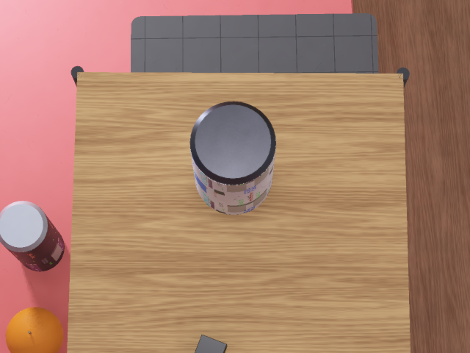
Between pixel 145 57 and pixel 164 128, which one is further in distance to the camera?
pixel 145 57

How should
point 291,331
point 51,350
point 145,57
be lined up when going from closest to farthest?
point 291,331 < point 51,350 < point 145,57

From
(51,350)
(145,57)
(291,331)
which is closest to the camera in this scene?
(291,331)

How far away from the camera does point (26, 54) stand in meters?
1.447

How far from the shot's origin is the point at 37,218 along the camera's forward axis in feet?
4.153

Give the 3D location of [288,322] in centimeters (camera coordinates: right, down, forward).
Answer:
(4.5, 12.2, 104.0)

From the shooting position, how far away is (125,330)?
1.039 meters

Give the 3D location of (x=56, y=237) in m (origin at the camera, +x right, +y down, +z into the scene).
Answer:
(-0.190, 0.065, 1.332)

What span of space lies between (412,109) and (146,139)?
4.196 ft

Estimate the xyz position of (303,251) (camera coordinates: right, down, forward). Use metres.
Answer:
(0.058, 0.063, 1.054)

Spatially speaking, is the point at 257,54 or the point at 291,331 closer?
the point at 291,331

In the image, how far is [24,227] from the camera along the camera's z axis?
4.146ft

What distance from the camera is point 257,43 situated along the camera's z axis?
1.449 meters

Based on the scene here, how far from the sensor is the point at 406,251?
105.4 cm

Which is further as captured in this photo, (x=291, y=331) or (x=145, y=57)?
(x=145, y=57)

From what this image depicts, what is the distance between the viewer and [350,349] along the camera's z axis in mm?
1035

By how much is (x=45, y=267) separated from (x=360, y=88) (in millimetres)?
457

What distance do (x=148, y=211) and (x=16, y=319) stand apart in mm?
333

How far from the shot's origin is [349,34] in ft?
4.762

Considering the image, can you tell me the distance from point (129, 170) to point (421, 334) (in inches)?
48.45

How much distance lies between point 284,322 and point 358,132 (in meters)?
0.177

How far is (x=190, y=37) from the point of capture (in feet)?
4.761
